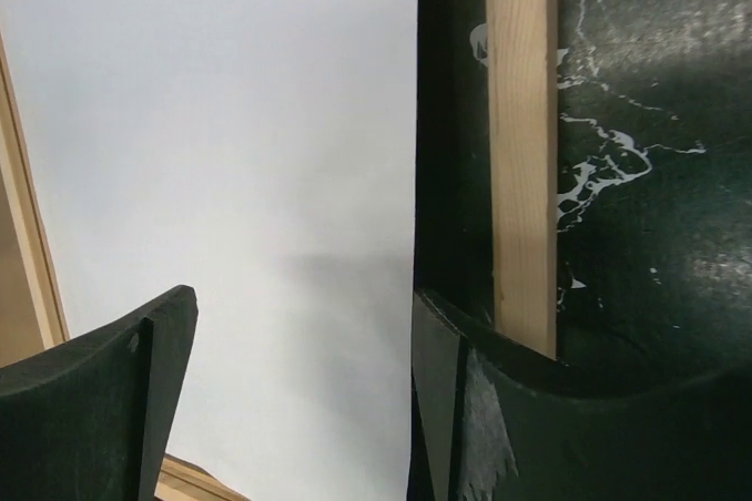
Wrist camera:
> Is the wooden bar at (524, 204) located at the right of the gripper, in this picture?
yes
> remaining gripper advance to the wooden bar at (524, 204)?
~1.0 inches
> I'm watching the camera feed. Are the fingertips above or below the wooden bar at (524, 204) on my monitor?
below
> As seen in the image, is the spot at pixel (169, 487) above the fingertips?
no
